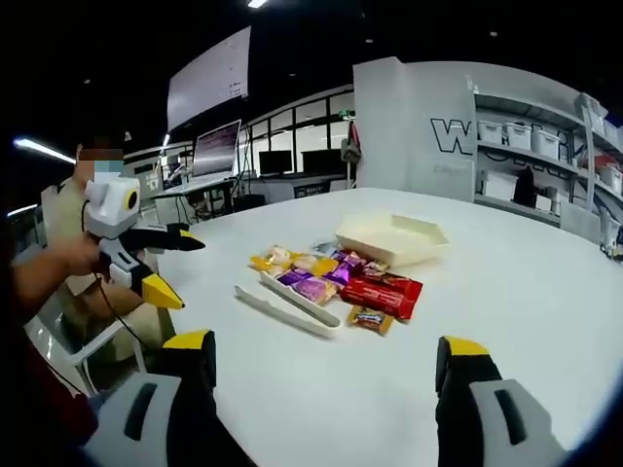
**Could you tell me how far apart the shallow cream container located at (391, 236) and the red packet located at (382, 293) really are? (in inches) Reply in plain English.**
8.4 inches

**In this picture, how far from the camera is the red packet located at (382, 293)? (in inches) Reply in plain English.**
Maybe 8.7 inches.

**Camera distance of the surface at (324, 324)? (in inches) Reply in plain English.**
Approximately 7.9 inches.

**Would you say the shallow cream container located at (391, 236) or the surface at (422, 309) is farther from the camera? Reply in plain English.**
The shallow cream container located at (391, 236) is the farther one.

